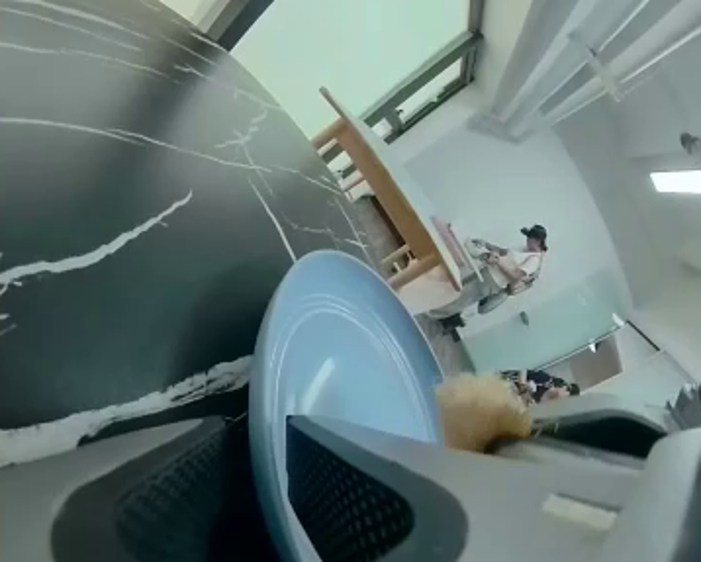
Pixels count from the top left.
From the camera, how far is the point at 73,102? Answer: 10.4 cm.
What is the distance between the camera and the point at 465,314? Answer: 416.0 cm.
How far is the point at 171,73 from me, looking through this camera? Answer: 20.8 cm.
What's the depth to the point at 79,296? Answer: 8.0 cm.
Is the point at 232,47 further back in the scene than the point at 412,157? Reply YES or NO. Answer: NO.
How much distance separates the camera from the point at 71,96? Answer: 10.4 cm.
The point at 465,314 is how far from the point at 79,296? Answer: 443.3 cm.
